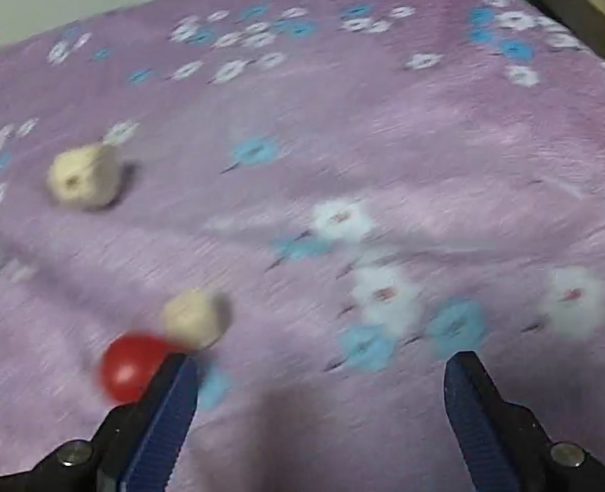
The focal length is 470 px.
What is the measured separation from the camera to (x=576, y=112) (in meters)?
0.20

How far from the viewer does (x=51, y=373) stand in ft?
0.54

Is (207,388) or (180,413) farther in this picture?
(207,388)

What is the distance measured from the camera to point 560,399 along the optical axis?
12.3cm

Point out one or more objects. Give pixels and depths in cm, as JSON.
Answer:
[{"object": "purple flowered cloth", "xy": [477, 196], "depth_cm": 17.7}]

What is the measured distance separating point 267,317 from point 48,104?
0.955 feet

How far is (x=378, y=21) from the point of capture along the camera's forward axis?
30.2 cm

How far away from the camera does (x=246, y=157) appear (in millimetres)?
231

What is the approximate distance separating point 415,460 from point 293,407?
0.04 m

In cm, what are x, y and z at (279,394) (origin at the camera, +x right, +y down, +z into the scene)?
(-0.8, 4.9, 15.0)

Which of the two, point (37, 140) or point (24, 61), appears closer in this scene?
point (37, 140)

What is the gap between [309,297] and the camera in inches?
6.52

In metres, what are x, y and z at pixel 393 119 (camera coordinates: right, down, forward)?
(0.045, -0.062, 0.225)

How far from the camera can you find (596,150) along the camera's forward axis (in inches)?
7.23

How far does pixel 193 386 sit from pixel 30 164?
0.24 metres

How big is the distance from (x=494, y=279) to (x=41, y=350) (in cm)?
17.5

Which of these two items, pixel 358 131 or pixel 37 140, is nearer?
pixel 358 131

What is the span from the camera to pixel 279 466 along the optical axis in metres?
0.14
